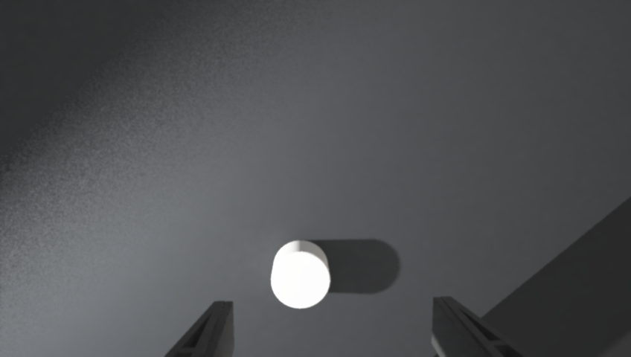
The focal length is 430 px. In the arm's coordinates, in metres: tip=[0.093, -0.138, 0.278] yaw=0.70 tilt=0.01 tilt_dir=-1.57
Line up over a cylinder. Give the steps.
Cylinder: pixel (300, 274)
Spot straight below the gripper: (311, 178)
Gap right in the image ≈ -0.011 m
Gap up in the image ≈ -0.084 m
Image right, in the arm's axes = (cos(yaw), sin(yaw)) = (cos(0.70), sin(0.70)) = (0.765, 0.644)
Image up, in the arm's axes = (-sin(yaw), cos(yaw)) = (-0.644, 0.765)
Move = gap right × image right + gap up × image up = -0.011 × (0.765, 0.644) + (-0.084) × (-0.644, 0.765) = (0.046, -0.071) m
Goal = tip + move = (0.093, -0.138) + (0.046, -0.071) = (0.139, -0.209) m
Distance to move = √(0.046² + (-0.071)²) = 0.085 m
Lined up to begin with (within 0.02 m)? 0.085 ≥ 0.02, so no
